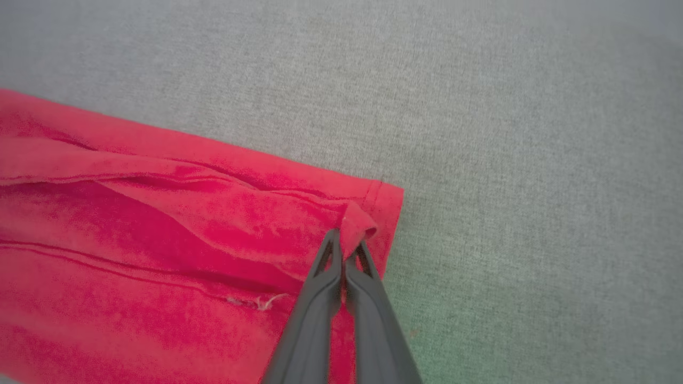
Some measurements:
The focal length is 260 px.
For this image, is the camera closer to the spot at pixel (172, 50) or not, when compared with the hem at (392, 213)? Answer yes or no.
no
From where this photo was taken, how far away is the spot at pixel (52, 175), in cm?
~14.0 cm
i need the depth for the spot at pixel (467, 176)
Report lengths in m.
~0.152 m
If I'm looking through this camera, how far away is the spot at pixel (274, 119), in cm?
~16.7 cm
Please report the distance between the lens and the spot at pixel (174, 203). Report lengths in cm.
~13.6 cm
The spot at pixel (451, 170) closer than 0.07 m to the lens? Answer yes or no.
no
